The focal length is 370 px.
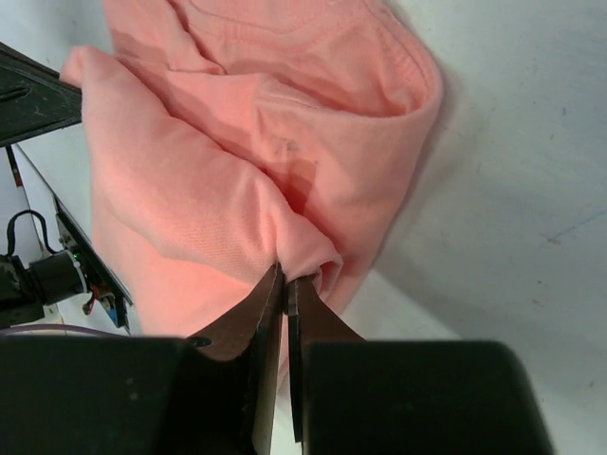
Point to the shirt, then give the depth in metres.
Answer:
(237, 161), 0.161 metres

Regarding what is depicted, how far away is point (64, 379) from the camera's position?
0.031 m

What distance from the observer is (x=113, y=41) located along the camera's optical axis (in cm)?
22.4

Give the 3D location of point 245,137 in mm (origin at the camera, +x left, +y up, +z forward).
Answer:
(26, 43, 167)

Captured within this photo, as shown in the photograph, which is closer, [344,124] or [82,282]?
[344,124]

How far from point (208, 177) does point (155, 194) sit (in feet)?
0.085

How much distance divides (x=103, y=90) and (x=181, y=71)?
4.2 centimetres

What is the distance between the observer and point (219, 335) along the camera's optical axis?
7.9 centimetres

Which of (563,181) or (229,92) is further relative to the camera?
(229,92)

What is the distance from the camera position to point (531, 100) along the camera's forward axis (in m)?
0.102

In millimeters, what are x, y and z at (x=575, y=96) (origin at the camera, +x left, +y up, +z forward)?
(-70, 36, 95)

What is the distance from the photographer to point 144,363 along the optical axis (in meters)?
0.032

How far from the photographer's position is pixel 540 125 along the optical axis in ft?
0.336

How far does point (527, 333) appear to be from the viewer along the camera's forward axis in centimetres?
12.3

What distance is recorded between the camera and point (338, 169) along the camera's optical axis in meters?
0.131

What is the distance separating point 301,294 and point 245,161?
2.92 inches

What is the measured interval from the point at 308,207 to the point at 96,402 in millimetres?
124
